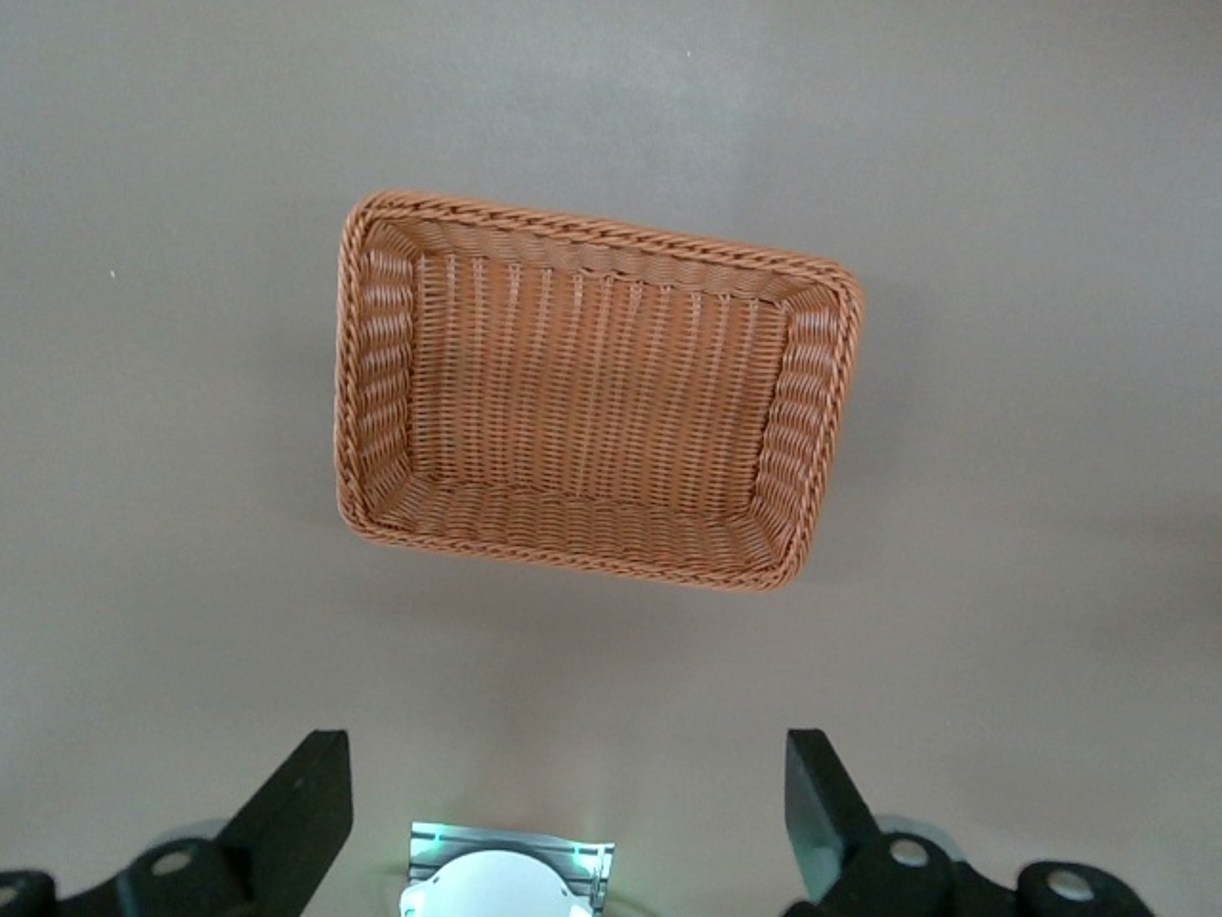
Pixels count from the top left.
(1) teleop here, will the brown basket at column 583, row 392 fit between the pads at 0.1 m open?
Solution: Nope.
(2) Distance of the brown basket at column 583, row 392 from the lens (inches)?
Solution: Depth: 22.0 in.
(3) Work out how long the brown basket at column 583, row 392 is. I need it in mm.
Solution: Around 339 mm long.
